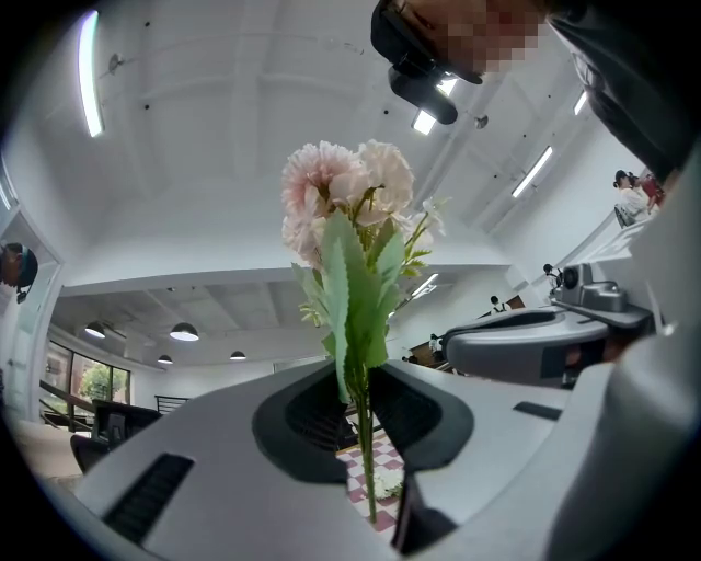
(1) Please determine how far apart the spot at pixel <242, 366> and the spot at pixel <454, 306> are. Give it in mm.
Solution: 6857 millimetres
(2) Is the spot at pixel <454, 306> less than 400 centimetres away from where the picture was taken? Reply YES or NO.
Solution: NO
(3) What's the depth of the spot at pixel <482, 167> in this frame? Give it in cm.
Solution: 228.5 centimetres
